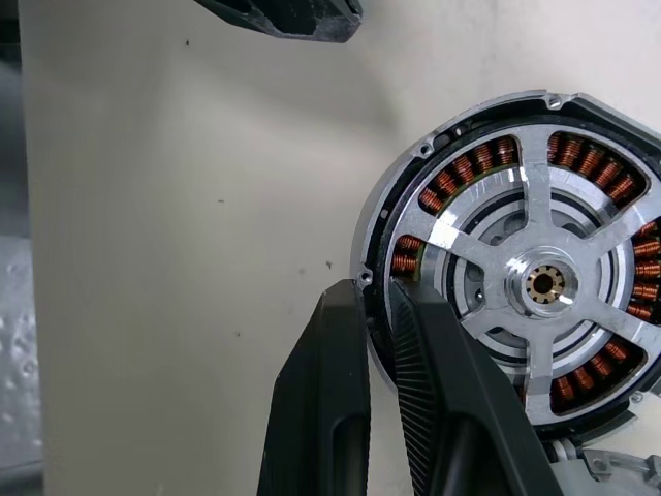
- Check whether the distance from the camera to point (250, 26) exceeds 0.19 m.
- no
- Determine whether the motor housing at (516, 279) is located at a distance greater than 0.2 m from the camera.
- no
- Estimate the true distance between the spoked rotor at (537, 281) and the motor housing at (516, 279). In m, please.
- about 0.006 m
